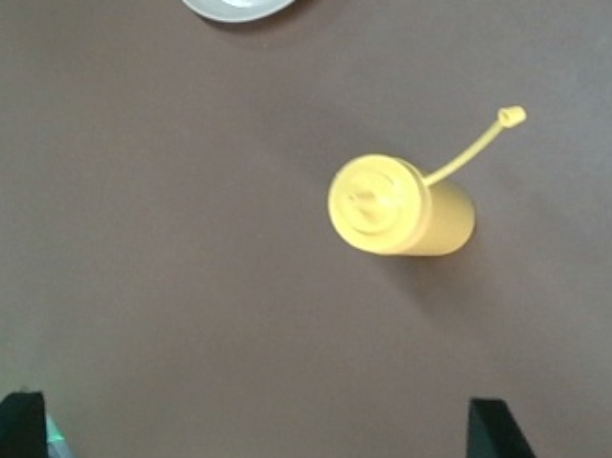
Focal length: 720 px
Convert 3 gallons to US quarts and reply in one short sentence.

3 US gallons is equal to 12 US quarts.

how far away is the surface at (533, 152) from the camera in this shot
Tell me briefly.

The surface at (533, 152) sits 571 millimeters from the camera.

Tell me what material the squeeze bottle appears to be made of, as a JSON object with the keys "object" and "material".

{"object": "squeeze bottle", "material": "plastic"}

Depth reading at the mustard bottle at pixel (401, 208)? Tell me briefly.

In this image, the depth of the mustard bottle at pixel (401, 208) is roughly 445 millimeters.

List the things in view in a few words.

Yellow squeeze bottle, part of a white dish, teal-and-clear object at the edge, black gripper jaws, brownish-grey surface

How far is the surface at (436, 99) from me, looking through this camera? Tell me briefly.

The surface at (436, 99) sits 606 millimeters from the camera.

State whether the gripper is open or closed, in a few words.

Open, with jaws apart

